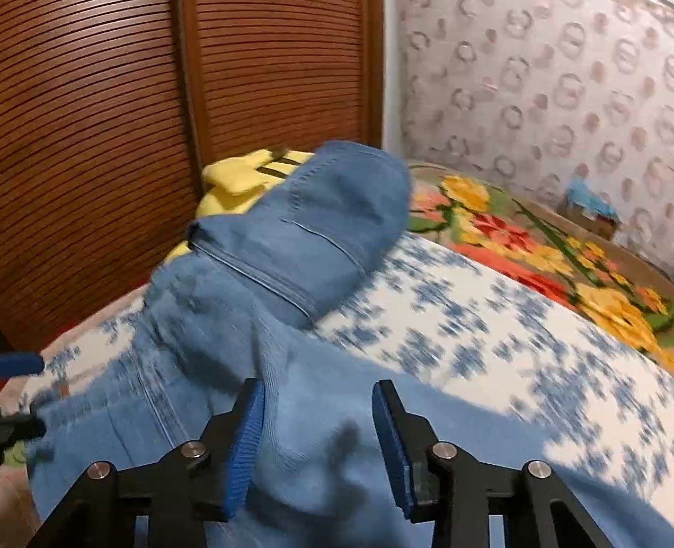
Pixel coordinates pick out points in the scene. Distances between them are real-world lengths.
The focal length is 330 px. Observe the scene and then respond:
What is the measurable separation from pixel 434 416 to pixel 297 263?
177 millimetres

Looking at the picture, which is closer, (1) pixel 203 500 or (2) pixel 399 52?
(1) pixel 203 500

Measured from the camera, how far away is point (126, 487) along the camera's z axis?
57mm

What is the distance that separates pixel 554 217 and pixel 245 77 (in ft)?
3.873

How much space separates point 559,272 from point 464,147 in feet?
4.276

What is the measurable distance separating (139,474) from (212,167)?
0.697 m

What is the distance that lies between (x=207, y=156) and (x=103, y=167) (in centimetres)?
27.1

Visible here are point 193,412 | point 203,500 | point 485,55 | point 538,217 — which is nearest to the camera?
point 203,500

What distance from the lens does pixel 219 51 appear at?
0.649 meters

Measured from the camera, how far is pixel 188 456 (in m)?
0.069

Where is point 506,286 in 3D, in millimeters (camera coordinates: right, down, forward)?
(183, 10, 327)

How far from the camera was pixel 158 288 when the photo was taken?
7.96 inches

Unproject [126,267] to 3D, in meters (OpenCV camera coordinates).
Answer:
(-0.515, -0.028, 0.703)

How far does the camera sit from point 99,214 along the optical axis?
59.9 cm

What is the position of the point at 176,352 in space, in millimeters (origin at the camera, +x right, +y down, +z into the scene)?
(-93, 44, 173)

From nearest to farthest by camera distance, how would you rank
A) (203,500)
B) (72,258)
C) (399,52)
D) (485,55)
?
(203,500) → (72,258) → (485,55) → (399,52)

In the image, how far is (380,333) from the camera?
27.6 centimetres

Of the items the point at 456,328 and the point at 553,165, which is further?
the point at 553,165

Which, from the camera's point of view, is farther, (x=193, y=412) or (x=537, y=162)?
(x=537, y=162)

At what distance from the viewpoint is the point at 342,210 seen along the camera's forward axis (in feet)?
1.167

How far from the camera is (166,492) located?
0.056 meters

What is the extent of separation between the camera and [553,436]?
0.631 ft

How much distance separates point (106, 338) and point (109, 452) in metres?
0.184
